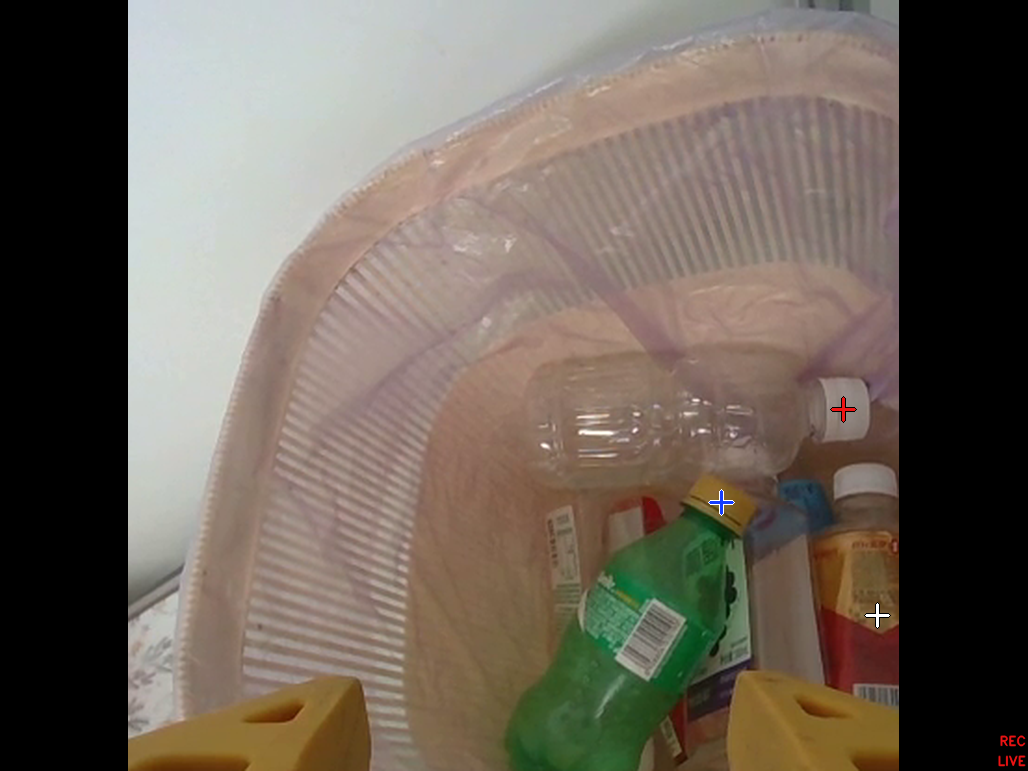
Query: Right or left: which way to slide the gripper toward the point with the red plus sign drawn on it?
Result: Right
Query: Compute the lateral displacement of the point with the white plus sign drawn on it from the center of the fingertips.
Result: Right by 14.6 centimeters
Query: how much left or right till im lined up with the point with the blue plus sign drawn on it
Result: Right by 8.0 centimeters
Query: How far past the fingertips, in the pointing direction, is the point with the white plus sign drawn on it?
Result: 18.5 centimeters
